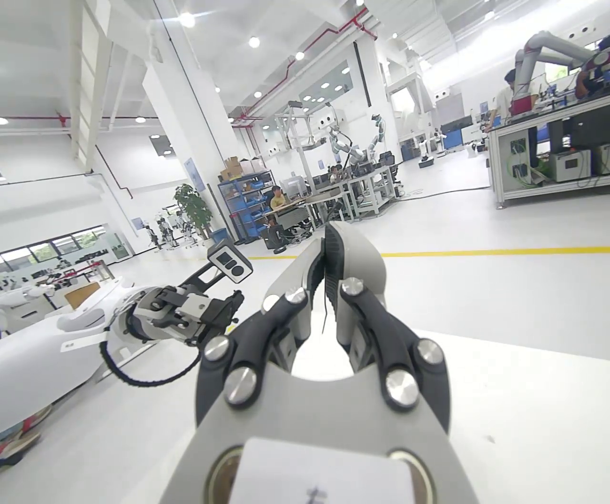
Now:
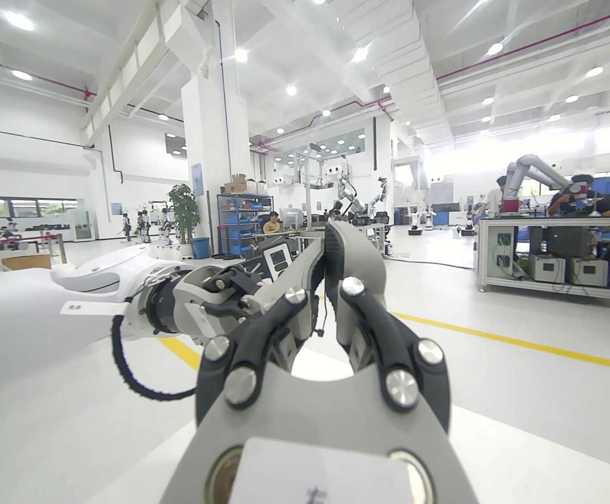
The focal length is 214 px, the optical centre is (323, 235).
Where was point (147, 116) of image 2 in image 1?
[125, 123]
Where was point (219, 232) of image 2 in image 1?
[233, 220]
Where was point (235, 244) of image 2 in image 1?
[251, 227]
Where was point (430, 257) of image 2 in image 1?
[444, 186]
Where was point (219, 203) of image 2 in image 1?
[222, 192]
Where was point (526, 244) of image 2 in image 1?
[547, 143]
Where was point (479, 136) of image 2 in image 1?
[483, 23]
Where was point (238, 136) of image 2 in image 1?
[215, 116]
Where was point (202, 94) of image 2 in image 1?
[164, 81]
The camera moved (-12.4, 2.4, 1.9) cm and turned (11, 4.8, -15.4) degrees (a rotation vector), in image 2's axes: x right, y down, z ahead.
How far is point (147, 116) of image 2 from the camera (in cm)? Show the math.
Same point in image 1: (125, 123)
Lens distortion: small
With the camera's turn undone = (125, 123) rotated by (-11, -4.8, 15.4) degrees = (144, 117)
Shift in x = 144 − 147 = -3 px, too small to triangulate
Depth ≈ 700.2 cm
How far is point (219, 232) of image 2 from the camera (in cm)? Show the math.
Same point in image 1: (233, 220)
Lens distortion: small
With the camera's turn undone = (233, 220) rotated by (-11, -4.8, 15.4) degrees = (214, 234)
Shift in x = 214 − 219 = -5 px, too small to triangulate
Depth ≈ 509.3 cm
